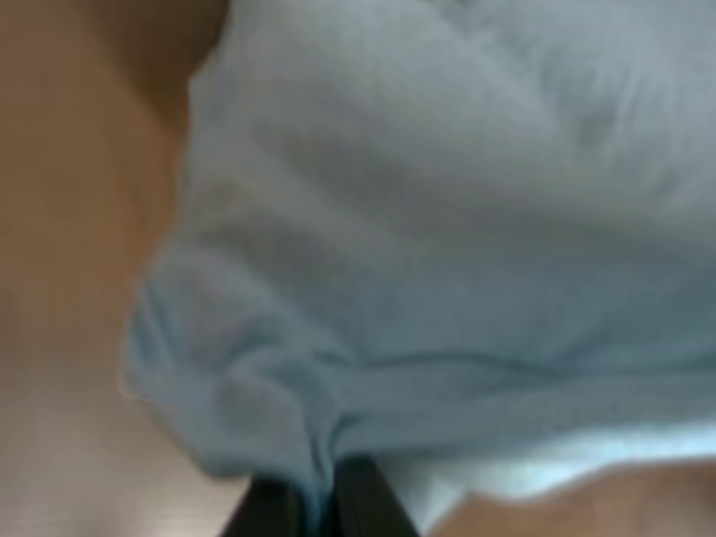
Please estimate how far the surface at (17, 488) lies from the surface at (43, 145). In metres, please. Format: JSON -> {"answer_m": 0.224}
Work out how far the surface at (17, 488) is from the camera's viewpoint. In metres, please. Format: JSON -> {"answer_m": 0.335}
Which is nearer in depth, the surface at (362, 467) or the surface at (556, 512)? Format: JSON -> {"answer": "surface at (362, 467)"}
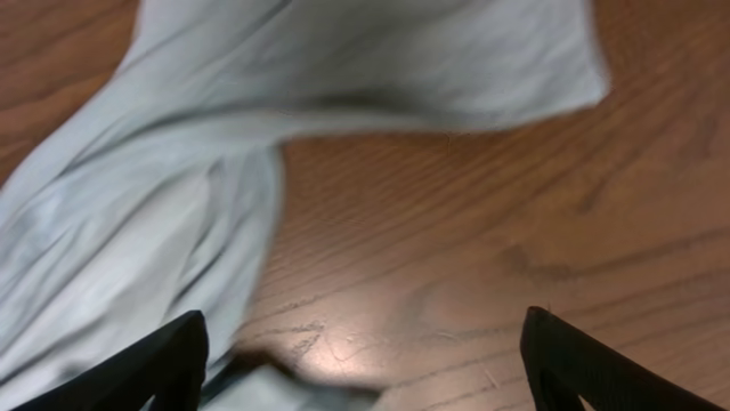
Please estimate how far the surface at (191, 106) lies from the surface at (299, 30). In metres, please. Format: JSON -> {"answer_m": 0.080}
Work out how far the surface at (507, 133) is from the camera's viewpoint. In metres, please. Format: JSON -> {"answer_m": 0.220}
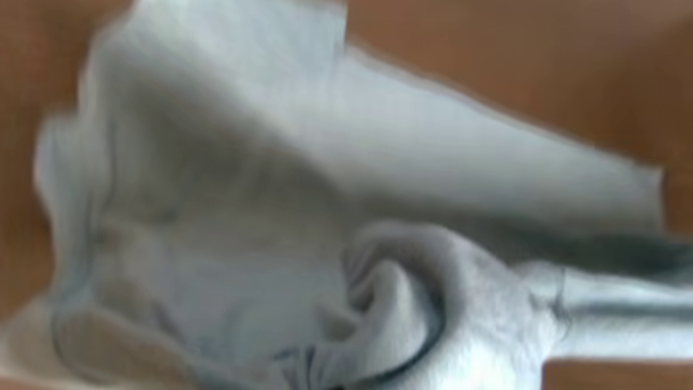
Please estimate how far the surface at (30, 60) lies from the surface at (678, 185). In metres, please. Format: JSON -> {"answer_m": 0.750}
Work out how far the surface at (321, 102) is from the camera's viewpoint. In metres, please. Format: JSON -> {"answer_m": 0.450}
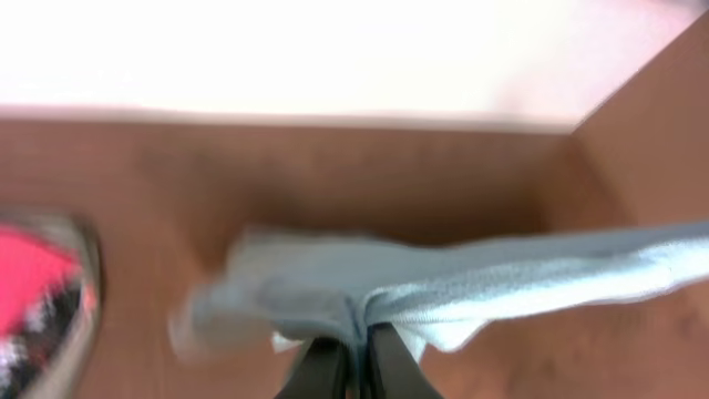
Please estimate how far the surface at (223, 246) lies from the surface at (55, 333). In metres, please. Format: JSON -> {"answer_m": 0.217}
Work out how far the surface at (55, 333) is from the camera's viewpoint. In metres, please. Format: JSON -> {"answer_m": 0.384}
